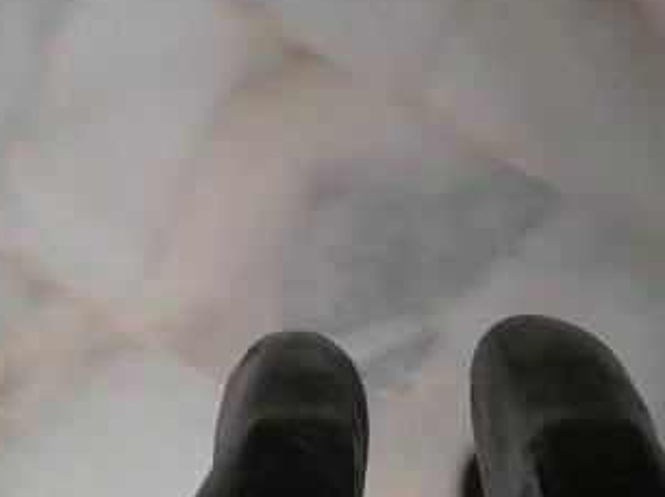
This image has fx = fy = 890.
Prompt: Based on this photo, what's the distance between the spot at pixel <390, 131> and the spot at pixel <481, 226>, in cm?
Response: 9.9 centimeters

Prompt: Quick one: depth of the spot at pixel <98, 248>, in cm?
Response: 68.8 centimeters

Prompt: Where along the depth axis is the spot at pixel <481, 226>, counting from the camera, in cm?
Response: 64.8 centimeters

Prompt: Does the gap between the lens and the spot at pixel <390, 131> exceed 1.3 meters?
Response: no

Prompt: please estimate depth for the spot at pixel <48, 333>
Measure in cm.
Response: 68.4 centimeters

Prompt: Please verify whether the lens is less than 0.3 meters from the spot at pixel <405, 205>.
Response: no

